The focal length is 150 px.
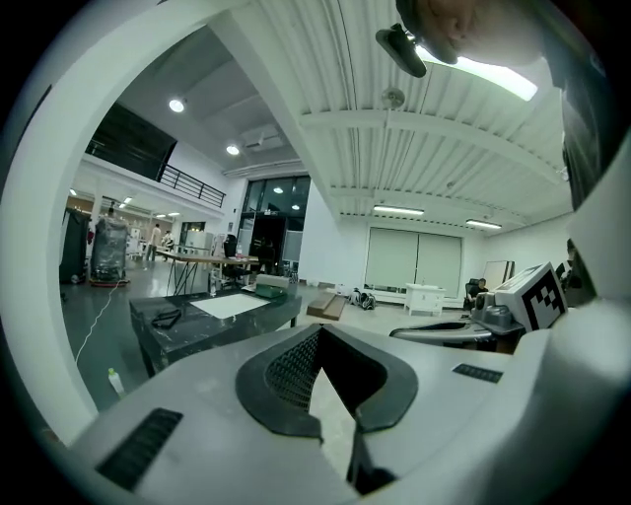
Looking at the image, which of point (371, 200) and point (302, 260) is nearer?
point (371, 200)

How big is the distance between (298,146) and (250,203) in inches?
235.78

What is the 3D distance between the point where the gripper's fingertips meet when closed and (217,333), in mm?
535

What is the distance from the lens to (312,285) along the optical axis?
5353 millimetres

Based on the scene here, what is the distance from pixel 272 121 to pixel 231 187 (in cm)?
418.7

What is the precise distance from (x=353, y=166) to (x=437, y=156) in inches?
57.18

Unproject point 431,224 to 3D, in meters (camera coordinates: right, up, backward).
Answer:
(4.162, 1.037, -4.687)

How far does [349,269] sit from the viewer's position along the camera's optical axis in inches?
202.80

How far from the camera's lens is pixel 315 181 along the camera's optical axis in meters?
2.825

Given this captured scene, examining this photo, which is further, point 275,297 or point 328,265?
point 328,265

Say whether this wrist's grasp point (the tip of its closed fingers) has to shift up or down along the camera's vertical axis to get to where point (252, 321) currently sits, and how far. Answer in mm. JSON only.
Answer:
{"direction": "down", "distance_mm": 264}

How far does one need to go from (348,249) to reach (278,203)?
384.2 cm

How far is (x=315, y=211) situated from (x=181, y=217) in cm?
540.2

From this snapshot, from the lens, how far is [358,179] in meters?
2.962

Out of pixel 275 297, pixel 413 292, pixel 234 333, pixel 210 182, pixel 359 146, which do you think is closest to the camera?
pixel 234 333

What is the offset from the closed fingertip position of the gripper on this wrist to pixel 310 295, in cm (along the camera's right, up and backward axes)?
(-25.2, -119.6, -410.3)

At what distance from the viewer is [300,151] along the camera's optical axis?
1.918 meters

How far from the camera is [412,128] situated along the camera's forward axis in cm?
125.6

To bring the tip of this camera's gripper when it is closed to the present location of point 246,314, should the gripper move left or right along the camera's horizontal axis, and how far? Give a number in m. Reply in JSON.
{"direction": "left", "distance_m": 0.362}

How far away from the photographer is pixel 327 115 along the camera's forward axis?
1.409 m

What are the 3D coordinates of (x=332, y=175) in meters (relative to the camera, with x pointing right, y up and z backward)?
(0.303, 1.647, -2.949)

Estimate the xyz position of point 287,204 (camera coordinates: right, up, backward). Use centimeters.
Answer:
(-139.5, 214.9, -643.4)

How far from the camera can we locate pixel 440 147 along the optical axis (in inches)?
59.75

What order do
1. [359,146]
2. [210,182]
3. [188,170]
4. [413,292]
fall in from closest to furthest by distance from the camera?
[359,146] < [413,292] < [188,170] < [210,182]

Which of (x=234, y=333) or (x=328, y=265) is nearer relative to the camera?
(x=234, y=333)

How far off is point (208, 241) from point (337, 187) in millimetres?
5887

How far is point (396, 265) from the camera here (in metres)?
4.945
